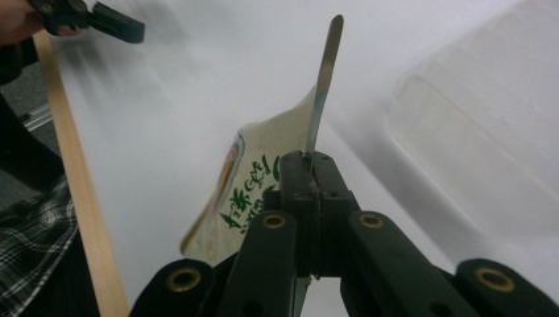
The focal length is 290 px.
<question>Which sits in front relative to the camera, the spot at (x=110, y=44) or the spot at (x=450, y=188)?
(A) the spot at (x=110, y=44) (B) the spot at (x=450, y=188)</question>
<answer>B</answer>
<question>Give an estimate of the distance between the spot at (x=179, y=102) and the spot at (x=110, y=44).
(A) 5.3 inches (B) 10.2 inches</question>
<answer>A</answer>
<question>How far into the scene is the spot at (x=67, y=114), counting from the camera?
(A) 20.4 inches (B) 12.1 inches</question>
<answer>B</answer>
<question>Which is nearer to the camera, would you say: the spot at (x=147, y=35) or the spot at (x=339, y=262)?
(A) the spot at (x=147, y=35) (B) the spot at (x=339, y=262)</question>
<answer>B</answer>
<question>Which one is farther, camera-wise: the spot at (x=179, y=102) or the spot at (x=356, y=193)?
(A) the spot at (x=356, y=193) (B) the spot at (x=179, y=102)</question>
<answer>B</answer>
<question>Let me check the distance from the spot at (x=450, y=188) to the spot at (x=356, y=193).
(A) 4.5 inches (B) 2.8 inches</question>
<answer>B</answer>
